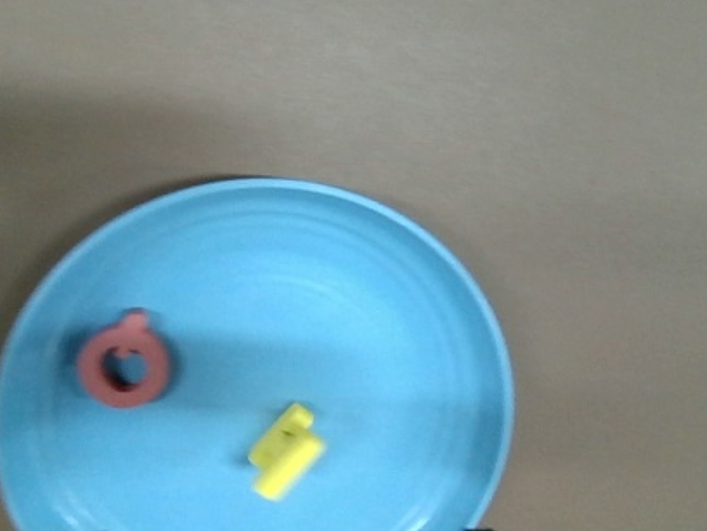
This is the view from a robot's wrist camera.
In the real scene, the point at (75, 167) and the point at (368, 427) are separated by 151 millimeters, point to point.
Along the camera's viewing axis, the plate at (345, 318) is 263 millimeters out.
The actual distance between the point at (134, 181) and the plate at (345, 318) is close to 94 millimeters.
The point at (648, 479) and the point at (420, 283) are 159 millimeters apart.
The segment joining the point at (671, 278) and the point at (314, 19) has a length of 185 millimeters.
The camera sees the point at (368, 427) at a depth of 276 millimeters.
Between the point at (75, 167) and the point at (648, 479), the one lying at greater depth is the point at (648, 479).
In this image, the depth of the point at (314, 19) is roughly 243 millimeters.
